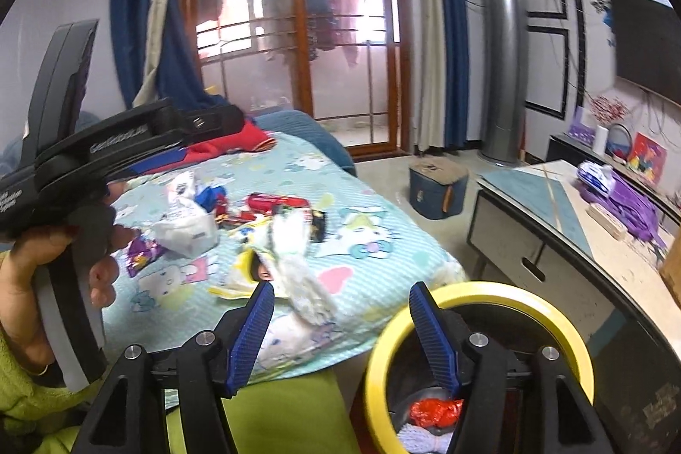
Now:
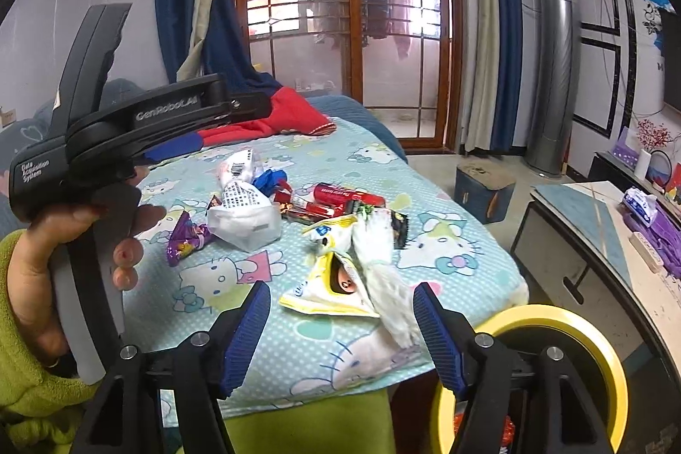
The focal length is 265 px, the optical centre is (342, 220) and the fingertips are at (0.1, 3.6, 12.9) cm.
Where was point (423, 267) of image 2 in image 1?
[337, 254]
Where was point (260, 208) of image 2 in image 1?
[196, 219]
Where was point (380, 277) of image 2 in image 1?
[287, 264]
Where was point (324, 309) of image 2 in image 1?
[245, 295]
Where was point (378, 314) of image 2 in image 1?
[288, 296]
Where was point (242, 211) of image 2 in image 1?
[181, 222]
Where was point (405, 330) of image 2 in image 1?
[308, 306]
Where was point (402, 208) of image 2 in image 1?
[325, 207]
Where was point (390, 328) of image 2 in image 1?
[296, 306]
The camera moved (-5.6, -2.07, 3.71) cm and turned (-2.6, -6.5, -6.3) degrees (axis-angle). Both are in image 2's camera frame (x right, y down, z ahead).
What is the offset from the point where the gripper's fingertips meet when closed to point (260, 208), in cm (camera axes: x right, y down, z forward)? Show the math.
Same point in image 1: (196, 219)
Lens distortion: too large to triangulate
Depth ≈ 27.5 cm
Right of the camera ≈ -8.8 cm
Down from the camera ≈ -1.3 cm
From the fingertips = (right, down, depth) − fingertips = (-8.8, -1.3, 27.5) − (0.1, 3.6, 12.9) = (-8.9, -4.9, 14.6) cm
Between the fingers? no
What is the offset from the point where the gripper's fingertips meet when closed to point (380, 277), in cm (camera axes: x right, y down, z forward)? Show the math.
Same point in image 1: (287, 264)
Lens distortion: small
Without the rotation = (287, 264) rotated by (2.6, 6.5, 6.3) degrees = (314, 247)
Parallax in x = 314 − 380 = -66 px
Pixels from centre = 314 − 342 = -28 px
Depth = (focal length × move right − pixels from centre × move ahead) ÷ parallax = (265 × (-5.6) − (-28) × 3.71) ÷ (-66) = (-1484 − (-103.88)) ÷ (-66) = -1380.12 ÷ (-66) = 20.9 cm
Right of the camera = (x − centre x) × depth ÷ focal length = (380 − 342) × 20.9 ÷ 265 = 3.0 cm
Down from the camera = (y − centre y) × depth ÷ focal length = (277 − 220) × 20.9 ÷ 265 = 4.5 cm
From the fingertips = (right, down, depth) − fingertips = (3.0, 4.5, 20.9) − (0.1, 3.6, 12.9) = (2.9, 0.9, 8.0) cm
Between the fingers? no
